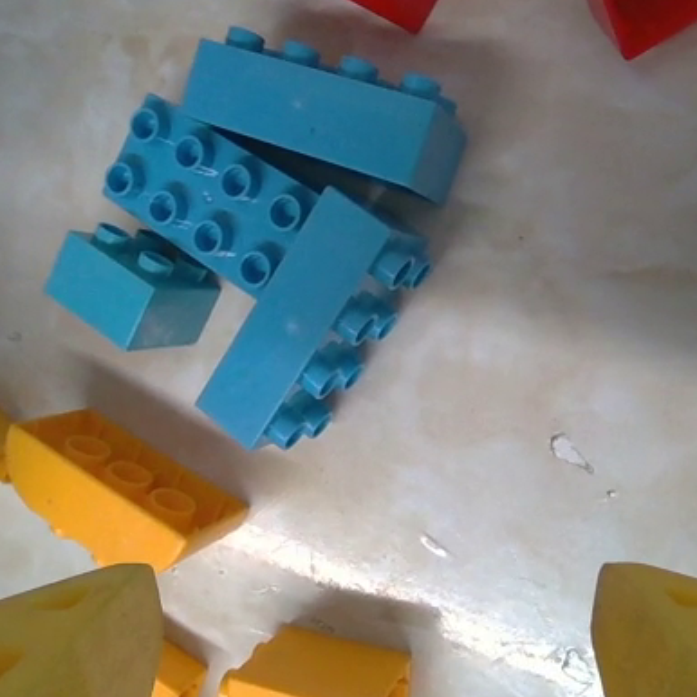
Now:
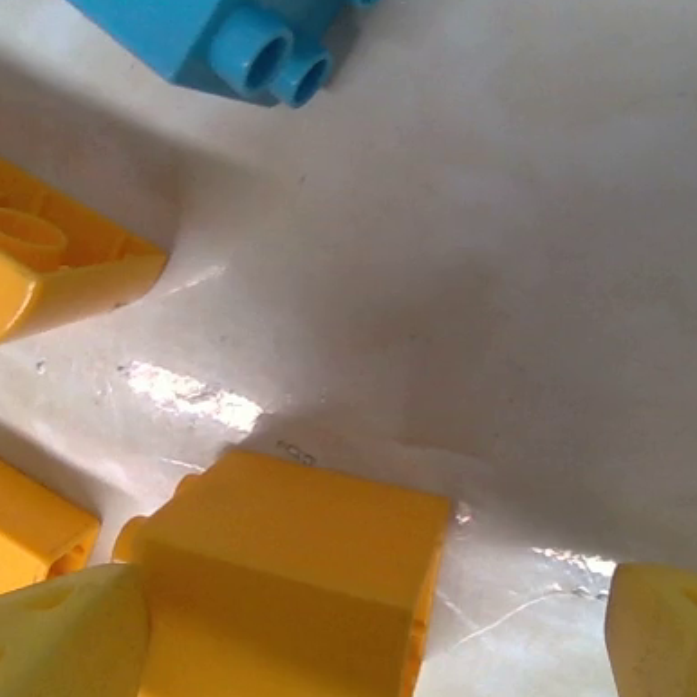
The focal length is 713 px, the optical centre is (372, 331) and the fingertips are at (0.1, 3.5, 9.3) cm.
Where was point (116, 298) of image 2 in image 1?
[220, 535]
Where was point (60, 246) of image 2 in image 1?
[192, 511]
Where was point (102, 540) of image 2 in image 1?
[208, 681]
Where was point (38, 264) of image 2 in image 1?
[183, 528]
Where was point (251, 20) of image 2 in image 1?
[287, 421]
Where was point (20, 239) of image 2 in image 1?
[172, 509]
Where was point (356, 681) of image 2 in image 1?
out of view
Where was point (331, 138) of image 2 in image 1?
[335, 448]
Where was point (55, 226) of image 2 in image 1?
[188, 496]
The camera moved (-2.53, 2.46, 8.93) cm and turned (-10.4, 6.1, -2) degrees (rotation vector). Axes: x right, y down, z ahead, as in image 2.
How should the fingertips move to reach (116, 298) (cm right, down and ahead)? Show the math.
Match in image 1: (220, 535)
Lens distortion: small
With the camera's turn undone = (220, 535) rotated by (10.4, -6.1, 2) degrees = (140, 398)
Parallax in y = 398 - 298 = 100 px
Pixels from centre = 398 - 331 = 67 px
Depth = (focal length * move down - pixels from centre * move ahead) / parallax = (713 * 2.46 - 67 * 8.93) / 100 = (1753.98 - 598.31) / 100 = 1155.67 / 100 = 11.6 cm
Right of the camera = (x - centre x) * depth / focal length = (116 - 372) * 11.6 / 713 = -4.2 cm
Down from the camera = (y - centre y) * depth / focal length = (298 - 331) * 11.6 / 713 = -0.5 cm
From the fingertips = (right, down, depth) - fingertips = (-4.2, -0.5, 11.6) - (0.1, 3.5, 9.3) = (-4.3, -4.0, 2.3) cm
Would the fingertips close on that exact spot? no
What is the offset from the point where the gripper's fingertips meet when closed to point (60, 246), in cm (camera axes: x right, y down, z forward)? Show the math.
Match in image 1: (192, 511)
Lens distortion: small
With the camera's turn undone = (192, 511) rotated by (10.4, -6.1, 2) degrees = (111, 374)
Parallax in y = 374 - 246 = 128 px
Pixels from centre = 374 - 331 = 43 px
Depth = (focal length * move down - pixels from centre * move ahead) / parallax = (713 * 2.46 - 43 * 8.93) / 128 = (1753.98 - 383.99) / 128 = 1369.99 / 128 = 10.7 cm
Right of the camera = (x - centre x) * depth / focal length = (60 - 372) * 10.7 / 713 = -4.7 cm
Down from the camera = (y - centre y) * depth / focal length = (246 - 331) * 10.7 / 713 = -1.3 cm
From the fingertips = (right, down, depth) - fingertips = (-4.7, -1.3, 10.7) - (0.1, 3.5, 9.3) = (-4.8, -4.8, 1.4) cm
Would the fingertips close on that exact spot? no
